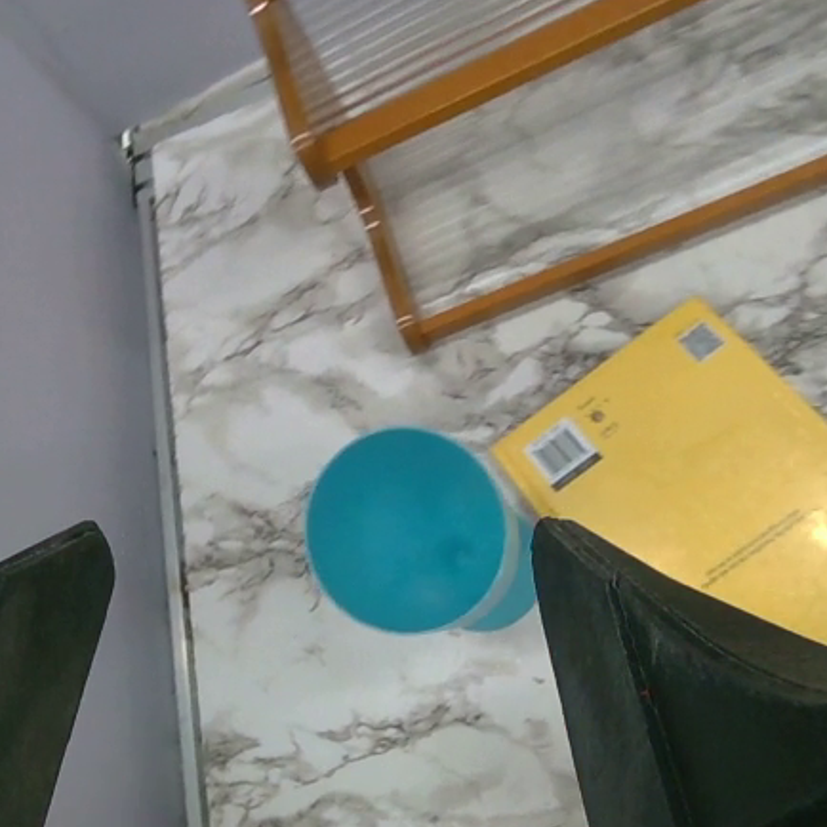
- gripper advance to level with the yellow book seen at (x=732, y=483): 15.3 centimetres
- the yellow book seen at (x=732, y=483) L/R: right
